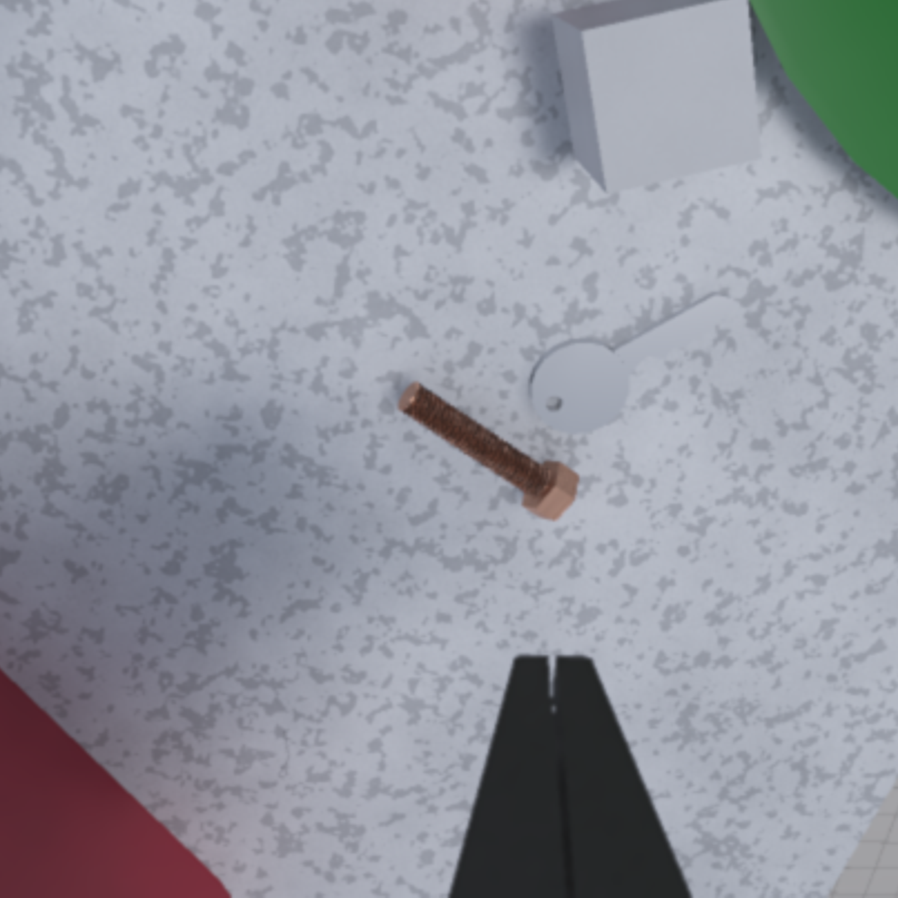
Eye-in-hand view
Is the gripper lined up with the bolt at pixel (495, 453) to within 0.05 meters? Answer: no
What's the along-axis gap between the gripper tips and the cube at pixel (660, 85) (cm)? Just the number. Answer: 10.7
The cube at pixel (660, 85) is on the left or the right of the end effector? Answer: right
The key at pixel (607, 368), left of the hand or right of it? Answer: right
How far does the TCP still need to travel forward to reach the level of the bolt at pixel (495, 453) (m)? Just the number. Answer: 0.092
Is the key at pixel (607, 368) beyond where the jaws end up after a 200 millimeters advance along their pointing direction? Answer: no
